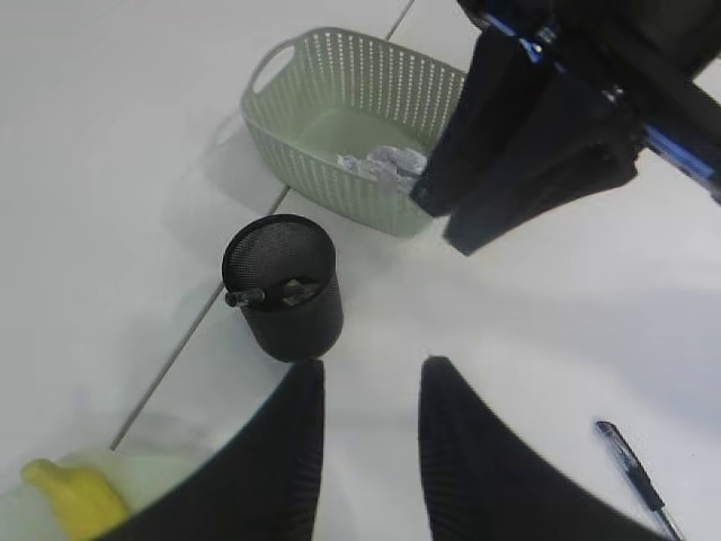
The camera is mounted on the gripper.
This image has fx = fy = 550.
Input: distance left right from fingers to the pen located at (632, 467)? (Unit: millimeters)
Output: Right by 196 millimetres.
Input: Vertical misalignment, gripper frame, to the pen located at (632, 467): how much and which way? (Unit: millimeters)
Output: Down by 223 millimetres.
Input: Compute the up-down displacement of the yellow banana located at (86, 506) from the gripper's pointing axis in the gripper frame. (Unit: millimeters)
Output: Down by 213 millimetres.
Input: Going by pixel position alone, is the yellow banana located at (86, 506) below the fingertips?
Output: Yes.
